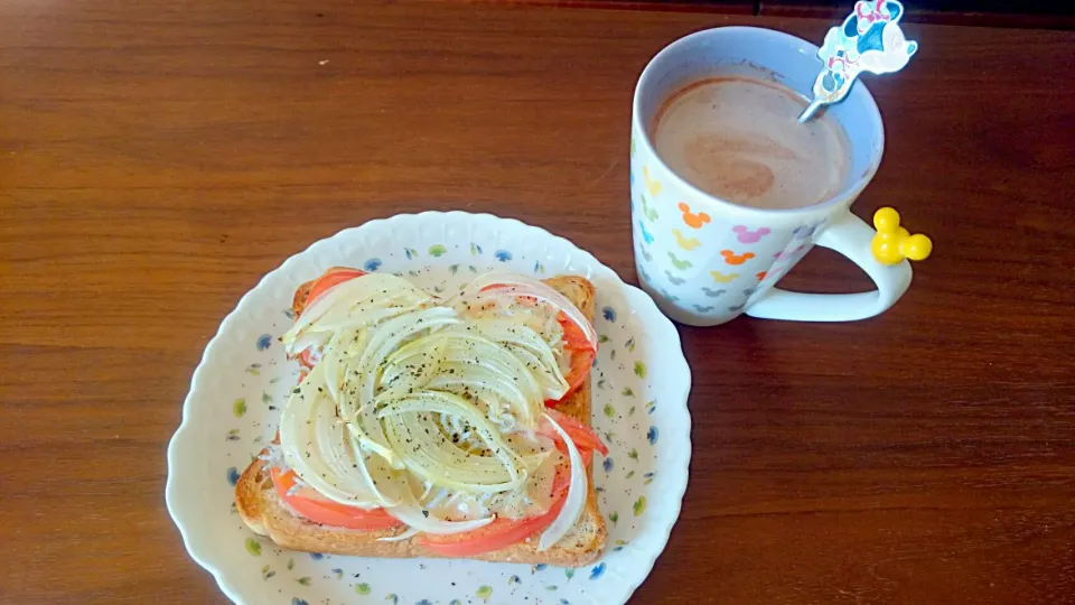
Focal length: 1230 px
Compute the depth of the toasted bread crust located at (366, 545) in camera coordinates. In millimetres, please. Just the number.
413

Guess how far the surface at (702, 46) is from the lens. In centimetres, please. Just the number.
42.9

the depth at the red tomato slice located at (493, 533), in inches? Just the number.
15.9

